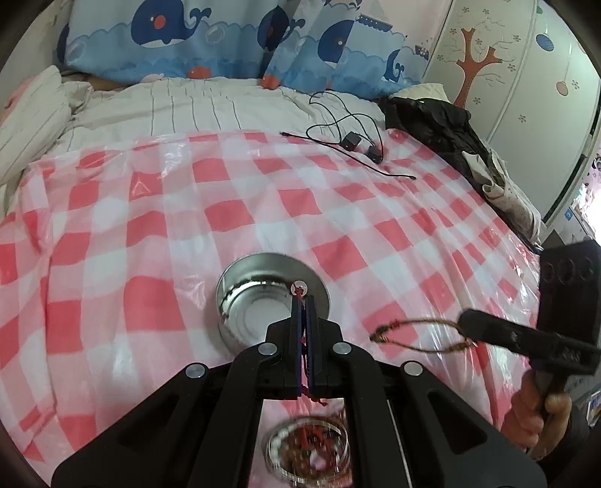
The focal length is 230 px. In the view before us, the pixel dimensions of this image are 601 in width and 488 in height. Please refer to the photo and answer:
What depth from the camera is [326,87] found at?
74.3 centimetres

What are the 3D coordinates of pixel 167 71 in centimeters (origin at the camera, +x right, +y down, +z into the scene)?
(-45.4, -60.1, 53.4)

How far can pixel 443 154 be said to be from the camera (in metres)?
0.60

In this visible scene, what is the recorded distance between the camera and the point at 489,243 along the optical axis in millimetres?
416

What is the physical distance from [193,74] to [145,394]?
36.24 inches

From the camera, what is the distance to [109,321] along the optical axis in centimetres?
13.8

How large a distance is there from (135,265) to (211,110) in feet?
1.59

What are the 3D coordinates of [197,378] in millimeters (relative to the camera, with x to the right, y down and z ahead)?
(-33, 43, 60)

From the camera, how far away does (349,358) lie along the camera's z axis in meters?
0.07

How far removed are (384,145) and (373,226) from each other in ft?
1.55

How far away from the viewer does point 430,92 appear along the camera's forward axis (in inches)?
29.29

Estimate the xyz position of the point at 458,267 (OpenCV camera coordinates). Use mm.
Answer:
(259, 37, 311)

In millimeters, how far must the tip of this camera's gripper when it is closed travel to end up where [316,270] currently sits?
141

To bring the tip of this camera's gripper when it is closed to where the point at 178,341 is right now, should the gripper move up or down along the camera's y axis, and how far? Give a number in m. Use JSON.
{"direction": "down", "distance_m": 0.048}

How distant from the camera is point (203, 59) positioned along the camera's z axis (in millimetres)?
594

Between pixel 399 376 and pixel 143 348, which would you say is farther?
pixel 143 348

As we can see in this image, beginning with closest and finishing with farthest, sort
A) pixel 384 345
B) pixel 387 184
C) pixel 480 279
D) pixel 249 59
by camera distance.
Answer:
pixel 384 345 < pixel 480 279 < pixel 387 184 < pixel 249 59

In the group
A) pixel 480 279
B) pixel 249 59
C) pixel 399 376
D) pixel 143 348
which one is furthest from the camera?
pixel 249 59

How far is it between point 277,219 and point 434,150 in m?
0.63

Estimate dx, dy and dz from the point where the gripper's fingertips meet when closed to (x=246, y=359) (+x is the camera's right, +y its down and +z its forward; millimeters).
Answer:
(-18, 4, -60)

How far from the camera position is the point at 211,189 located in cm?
31.6

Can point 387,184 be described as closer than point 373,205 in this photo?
No

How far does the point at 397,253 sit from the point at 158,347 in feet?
1.00

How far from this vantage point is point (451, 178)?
54.9 cm

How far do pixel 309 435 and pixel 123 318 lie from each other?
17.5 centimetres

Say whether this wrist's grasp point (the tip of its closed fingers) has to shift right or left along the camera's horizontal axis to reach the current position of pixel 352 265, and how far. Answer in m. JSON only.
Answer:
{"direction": "right", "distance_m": 0.065}
